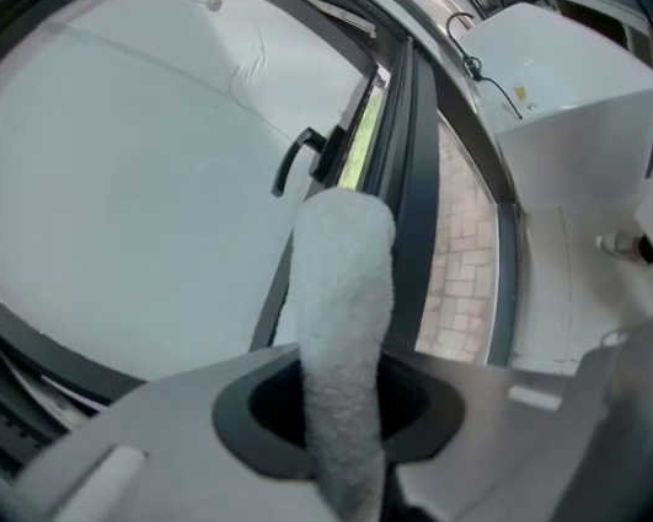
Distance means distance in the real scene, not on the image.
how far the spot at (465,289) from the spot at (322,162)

about 1061 millimeters

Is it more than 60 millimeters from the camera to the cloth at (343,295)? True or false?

true

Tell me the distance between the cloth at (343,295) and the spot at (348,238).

about 29 millimeters

